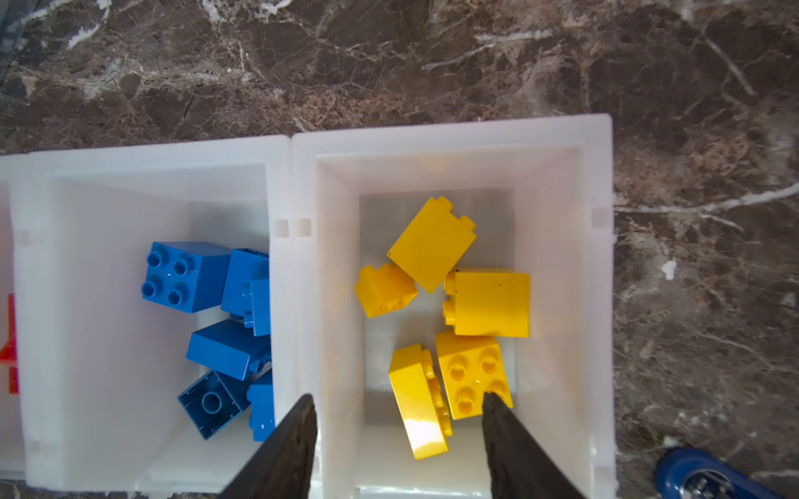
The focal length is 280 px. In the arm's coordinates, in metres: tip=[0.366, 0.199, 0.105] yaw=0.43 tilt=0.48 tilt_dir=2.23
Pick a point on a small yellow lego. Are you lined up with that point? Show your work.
Small yellow lego: at (470, 357)
Going straight down, the gripper lands at: (410, 331)
Gap right in the image ≈ 0.034 m
Gap up in the image ≈ -0.001 m
Image right, in the arm's axes = (cos(yaw), sin(yaw)) = (cos(0.43), sin(0.43)) = (0.909, 0.417)
Image up, in the arm's axes = (-sin(yaw), cos(yaw)) = (-0.417, 0.909)
Move = gap right × image right + gap up × image up = 0.034 × (0.909, 0.417) + (-0.001) × (-0.417, 0.909) = (0.031, 0.013) m
Target = tip + move = (0.366, 0.199) + (0.031, 0.013) = (0.397, 0.212) m
Distance to move = √(0.031² + 0.013²) = 0.034 m
Lined up (within 0.02 m)? 0.034 ≥ 0.02, so no
